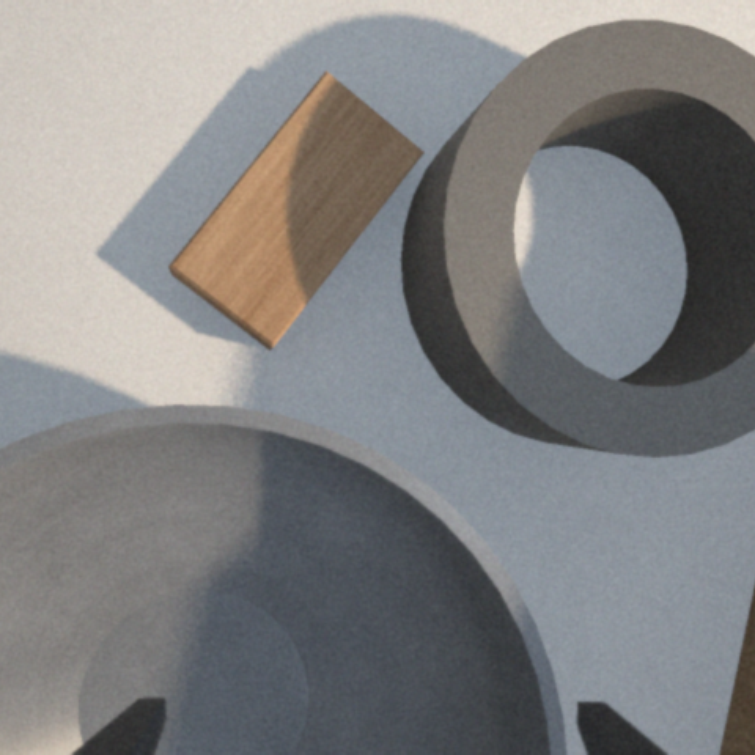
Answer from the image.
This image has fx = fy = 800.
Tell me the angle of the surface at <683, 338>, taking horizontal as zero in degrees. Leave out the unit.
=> 90
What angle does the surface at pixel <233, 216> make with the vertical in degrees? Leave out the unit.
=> 90
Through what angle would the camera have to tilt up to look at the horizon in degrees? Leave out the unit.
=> 79
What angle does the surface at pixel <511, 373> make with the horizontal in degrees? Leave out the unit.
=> 0
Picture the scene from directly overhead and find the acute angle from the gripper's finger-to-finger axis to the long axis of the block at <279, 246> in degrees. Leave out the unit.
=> 52
